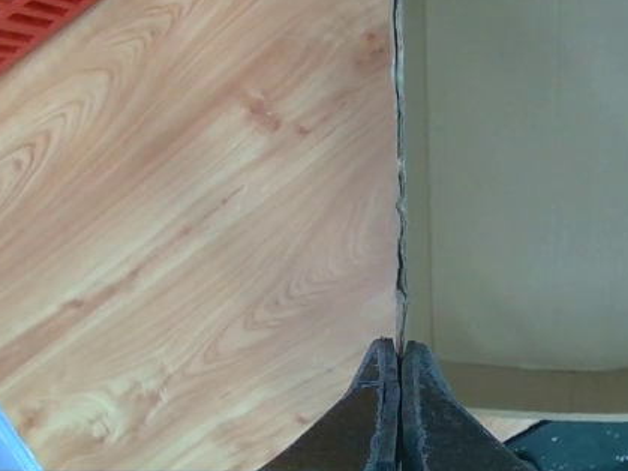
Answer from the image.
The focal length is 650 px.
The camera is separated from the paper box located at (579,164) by 389 mm.
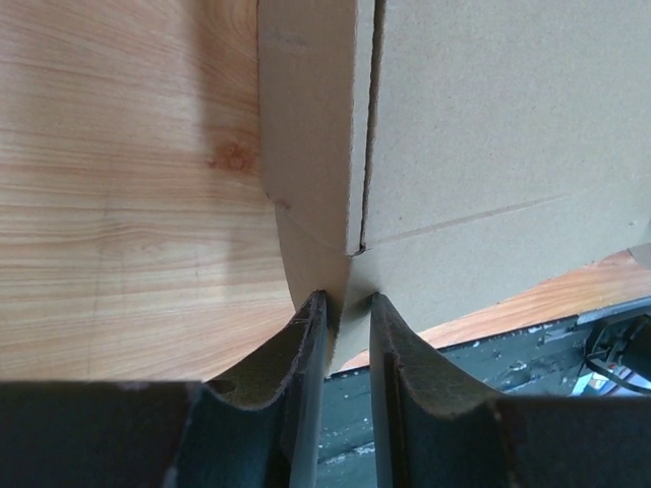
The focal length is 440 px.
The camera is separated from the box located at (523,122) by 140 mm.
